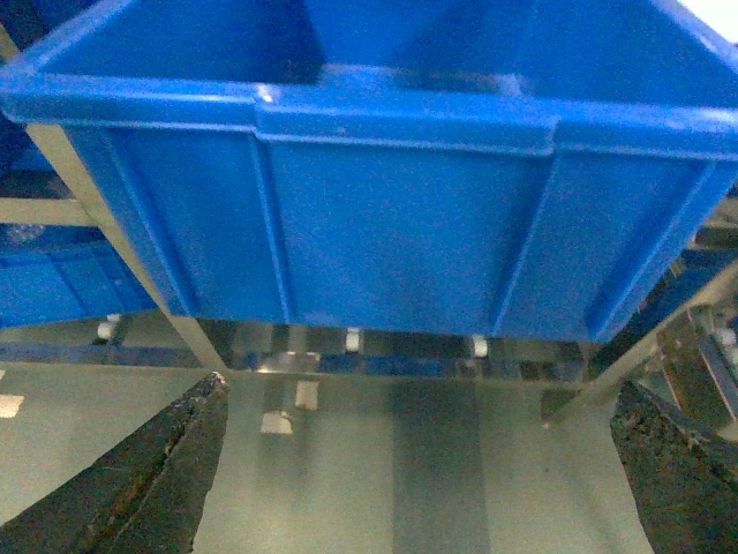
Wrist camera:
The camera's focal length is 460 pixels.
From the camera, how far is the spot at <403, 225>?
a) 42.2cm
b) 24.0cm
b) 24.0cm

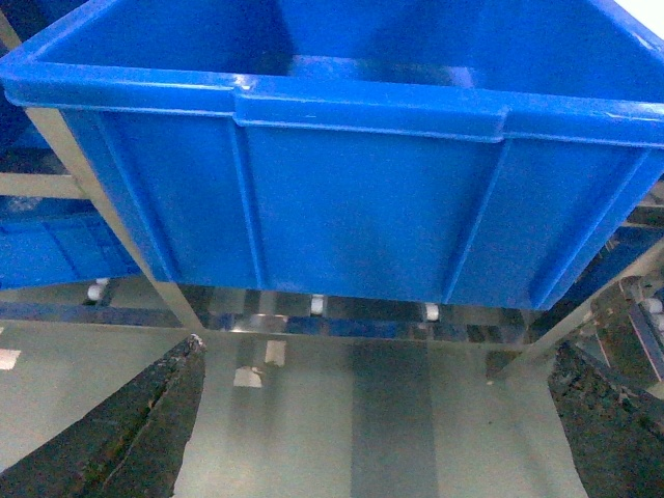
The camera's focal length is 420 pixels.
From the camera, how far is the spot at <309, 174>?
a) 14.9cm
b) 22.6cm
b) 22.6cm

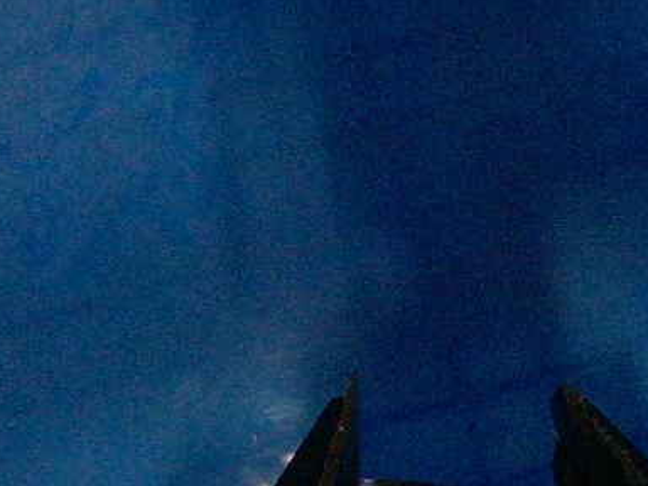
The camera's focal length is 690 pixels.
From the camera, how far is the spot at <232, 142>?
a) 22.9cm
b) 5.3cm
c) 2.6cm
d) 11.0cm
a) 22.9cm

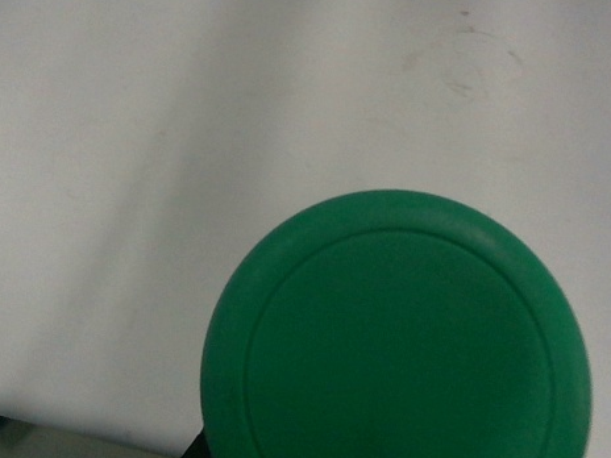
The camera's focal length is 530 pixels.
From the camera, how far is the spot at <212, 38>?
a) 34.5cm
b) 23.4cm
a) 34.5cm

